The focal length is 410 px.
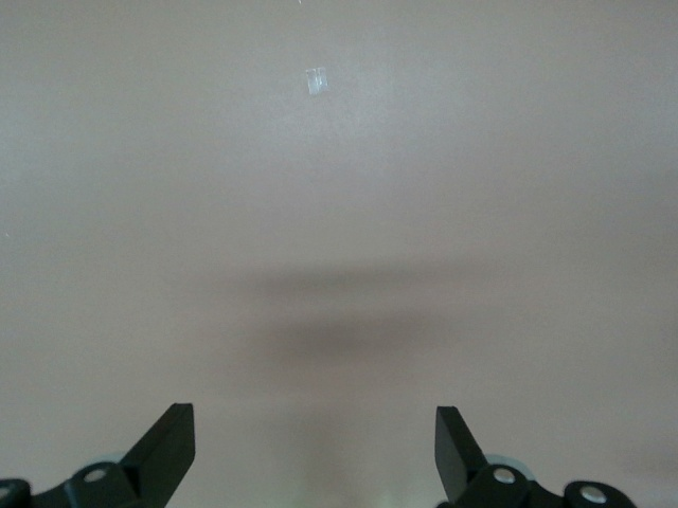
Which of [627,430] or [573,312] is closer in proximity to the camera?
[573,312]

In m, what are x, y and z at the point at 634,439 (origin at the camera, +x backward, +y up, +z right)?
(-0.610, -0.272, 0.437)

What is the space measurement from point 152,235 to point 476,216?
0.440 metres

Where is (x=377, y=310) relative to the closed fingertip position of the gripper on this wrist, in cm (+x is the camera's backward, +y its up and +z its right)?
(-41.3, -1.1, 6.0)

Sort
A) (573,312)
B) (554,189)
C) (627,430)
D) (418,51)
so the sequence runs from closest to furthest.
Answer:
(418,51), (554,189), (573,312), (627,430)

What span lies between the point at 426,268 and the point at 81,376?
1.764ft

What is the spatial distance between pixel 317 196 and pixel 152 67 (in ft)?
0.861

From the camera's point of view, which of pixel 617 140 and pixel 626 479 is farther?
pixel 626 479

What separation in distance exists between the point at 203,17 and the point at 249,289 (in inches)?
13.76

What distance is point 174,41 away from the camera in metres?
0.505

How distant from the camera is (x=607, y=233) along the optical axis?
0.543 metres

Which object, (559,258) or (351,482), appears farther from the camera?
(351,482)

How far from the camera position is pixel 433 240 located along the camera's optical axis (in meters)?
0.552

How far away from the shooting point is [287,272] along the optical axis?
1.864ft

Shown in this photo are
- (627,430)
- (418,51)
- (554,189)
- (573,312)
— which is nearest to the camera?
(418,51)

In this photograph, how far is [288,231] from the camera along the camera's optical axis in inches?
21.85

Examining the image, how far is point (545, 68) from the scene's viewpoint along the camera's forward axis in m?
0.499

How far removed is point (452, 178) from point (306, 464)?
0.480 metres

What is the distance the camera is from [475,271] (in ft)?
1.838

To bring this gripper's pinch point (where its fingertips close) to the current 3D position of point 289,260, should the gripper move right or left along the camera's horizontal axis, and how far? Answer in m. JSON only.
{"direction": "left", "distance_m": 0.062}

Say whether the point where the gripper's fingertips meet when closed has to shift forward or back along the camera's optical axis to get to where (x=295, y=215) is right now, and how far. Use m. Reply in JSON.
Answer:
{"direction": "forward", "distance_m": 0.385}

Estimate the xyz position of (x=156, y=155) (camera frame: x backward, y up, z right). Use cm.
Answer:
(-53.7, 13.6, -24.5)

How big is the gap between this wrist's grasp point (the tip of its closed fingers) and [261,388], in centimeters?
47.7

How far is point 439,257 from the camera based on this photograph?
557mm

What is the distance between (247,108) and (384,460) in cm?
54.8

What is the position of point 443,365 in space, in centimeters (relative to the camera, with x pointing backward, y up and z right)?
(-59.2, -15.5, 14.6)

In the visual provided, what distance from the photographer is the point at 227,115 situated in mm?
523
